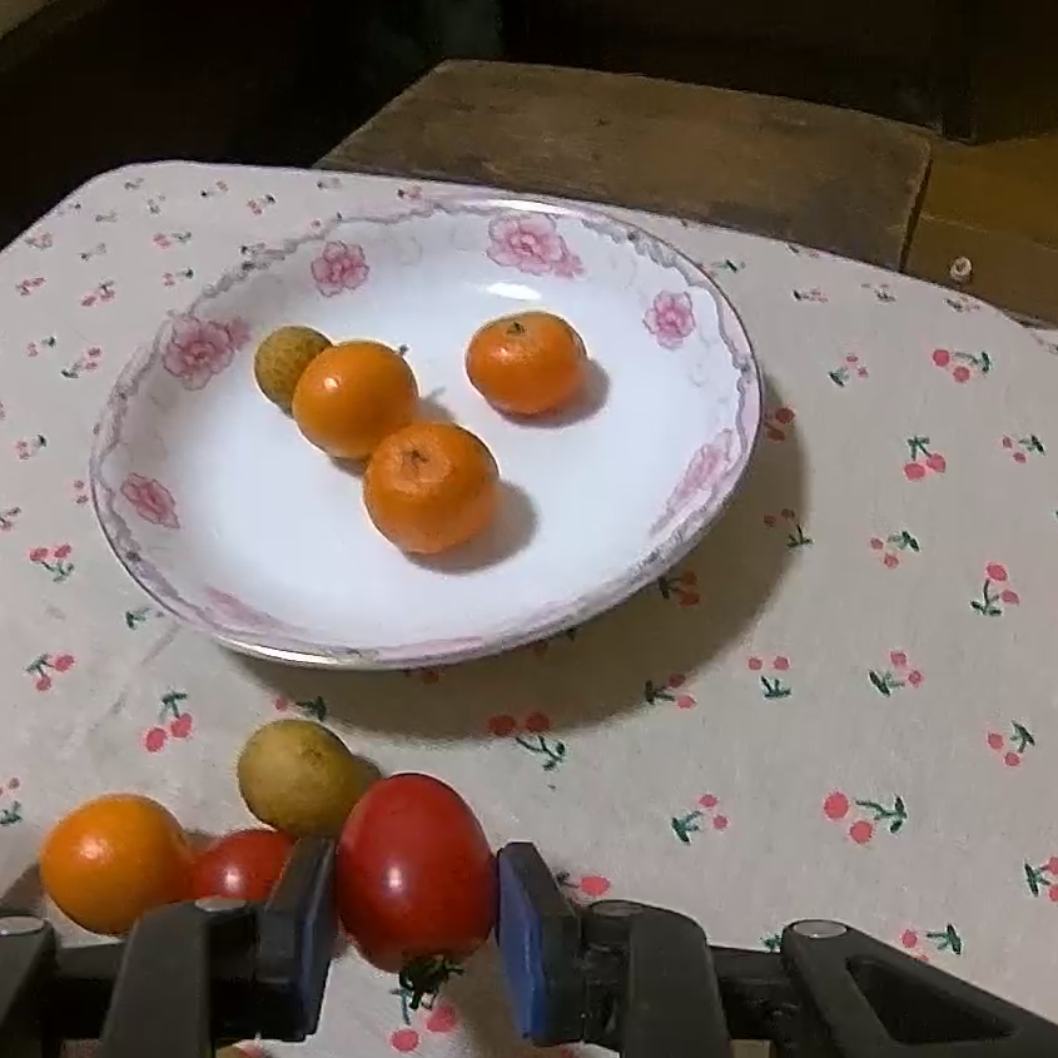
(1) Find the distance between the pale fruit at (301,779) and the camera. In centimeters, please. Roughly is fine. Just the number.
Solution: 20
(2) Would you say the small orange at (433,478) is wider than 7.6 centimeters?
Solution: no
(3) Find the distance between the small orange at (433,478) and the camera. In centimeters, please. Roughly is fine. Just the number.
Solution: 23
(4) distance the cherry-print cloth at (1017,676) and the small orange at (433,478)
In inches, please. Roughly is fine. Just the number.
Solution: 6
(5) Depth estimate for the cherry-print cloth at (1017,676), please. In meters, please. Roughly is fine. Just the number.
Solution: 0.20
